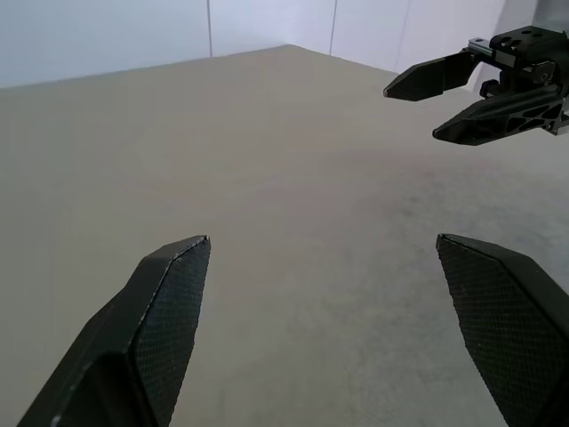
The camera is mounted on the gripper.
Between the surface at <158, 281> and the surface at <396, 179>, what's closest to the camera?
The surface at <158, 281> is closer.
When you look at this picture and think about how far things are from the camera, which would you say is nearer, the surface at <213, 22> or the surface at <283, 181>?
That would be the surface at <283, 181>.
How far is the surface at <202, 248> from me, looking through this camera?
About 9.5 centimeters from the camera.
